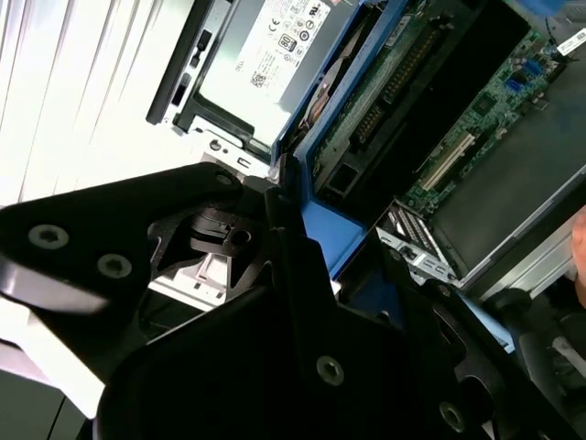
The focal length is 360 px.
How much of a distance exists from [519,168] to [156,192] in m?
0.41

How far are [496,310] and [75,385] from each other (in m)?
0.68

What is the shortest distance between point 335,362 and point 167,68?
0.841 feet

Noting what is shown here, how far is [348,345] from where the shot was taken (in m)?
0.07

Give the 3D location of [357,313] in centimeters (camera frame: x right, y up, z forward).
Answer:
(1.6, -2.3, 8.8)

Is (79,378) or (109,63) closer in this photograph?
(79,378)

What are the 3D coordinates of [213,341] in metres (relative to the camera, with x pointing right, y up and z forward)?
(-0.015, -0.023, 0.068)

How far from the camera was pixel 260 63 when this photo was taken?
274 mm

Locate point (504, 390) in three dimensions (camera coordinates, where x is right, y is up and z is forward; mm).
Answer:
(55, -45, 92)

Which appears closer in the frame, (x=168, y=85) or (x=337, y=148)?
(x=337, y=148)

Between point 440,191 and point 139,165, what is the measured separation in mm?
406

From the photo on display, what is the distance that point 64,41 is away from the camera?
1.341 ft

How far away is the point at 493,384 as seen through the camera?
95 millimetres

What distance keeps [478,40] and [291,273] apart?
0.290ft

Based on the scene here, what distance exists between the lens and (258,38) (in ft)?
0.87

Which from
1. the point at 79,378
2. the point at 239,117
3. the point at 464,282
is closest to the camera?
the point at 79,378

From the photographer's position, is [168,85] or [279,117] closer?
[168,85]

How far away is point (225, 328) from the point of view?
7.2cm

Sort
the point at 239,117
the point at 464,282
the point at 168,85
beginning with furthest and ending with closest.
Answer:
the point at 464,282, the point at 239,117, the point at 168,85

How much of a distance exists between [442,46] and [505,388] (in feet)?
0.32

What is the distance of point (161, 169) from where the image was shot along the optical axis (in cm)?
48.9

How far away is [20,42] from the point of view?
0.41 m

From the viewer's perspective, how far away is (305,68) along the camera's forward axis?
0.28 meters
